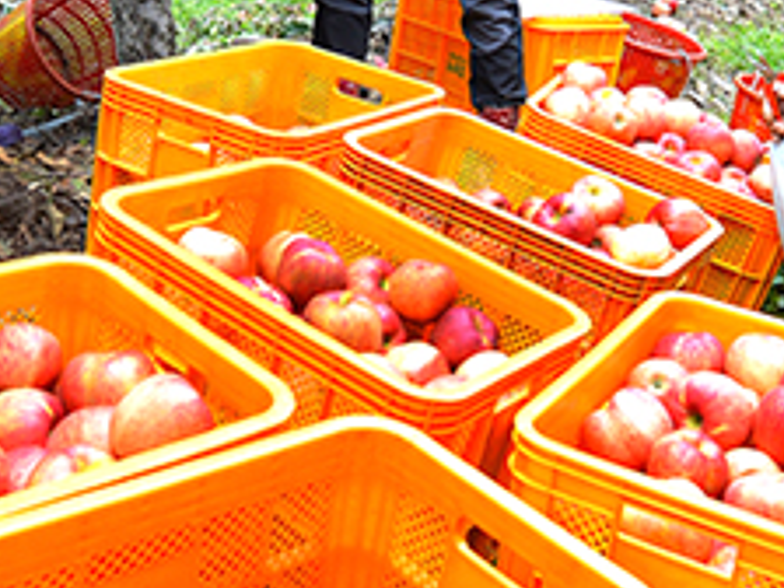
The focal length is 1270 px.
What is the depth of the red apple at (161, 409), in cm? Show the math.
Edges: (109, 444), (211, 411)
Actual span ≈ 17.9 cm
Span in the image = √((211 − 109)² + (444 − 411)²) = 107 px
Distance from the camera = focal length × actual span ÷ span in the image = 1270 × 17.9 ÷ 107 = 212.5 cm
